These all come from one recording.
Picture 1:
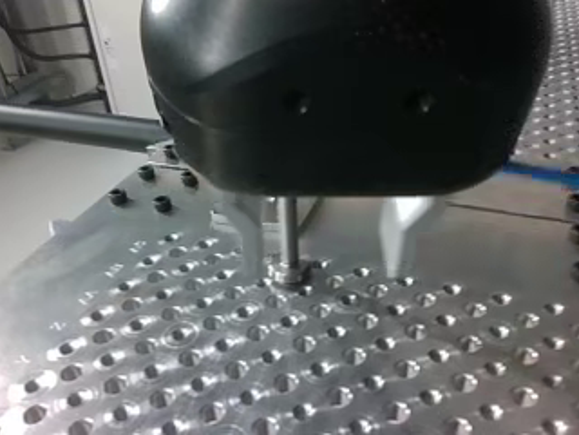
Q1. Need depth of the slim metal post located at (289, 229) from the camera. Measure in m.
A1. approximately 0.234 metres

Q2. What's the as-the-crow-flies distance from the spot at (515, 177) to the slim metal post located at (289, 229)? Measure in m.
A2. approximately 0.155 metres

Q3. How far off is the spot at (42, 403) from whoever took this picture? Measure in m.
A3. approximately 0.198 metres

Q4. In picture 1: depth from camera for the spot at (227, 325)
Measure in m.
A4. approximately 0.226 metres

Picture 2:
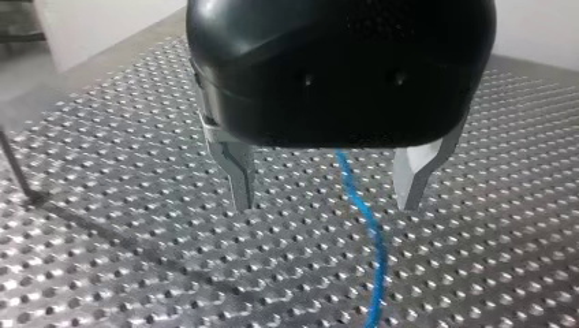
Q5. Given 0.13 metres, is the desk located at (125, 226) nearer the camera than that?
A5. no

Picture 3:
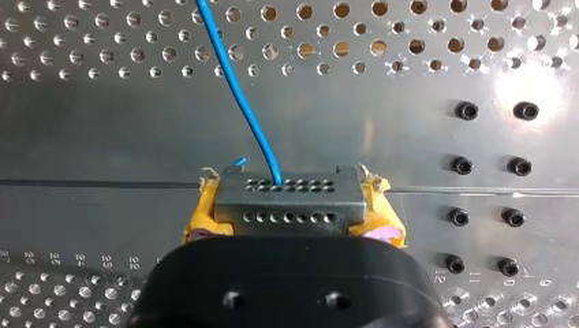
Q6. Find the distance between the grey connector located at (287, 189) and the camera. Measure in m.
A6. approximately 0.125 metres

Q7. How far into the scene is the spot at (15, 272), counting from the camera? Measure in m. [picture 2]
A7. approximately 0.281 metres

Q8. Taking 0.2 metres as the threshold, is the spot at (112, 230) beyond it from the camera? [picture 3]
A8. yes

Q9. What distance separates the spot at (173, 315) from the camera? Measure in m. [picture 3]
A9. approximately 0.071 metres

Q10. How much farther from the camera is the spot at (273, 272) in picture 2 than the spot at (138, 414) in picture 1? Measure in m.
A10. 0.104 metres

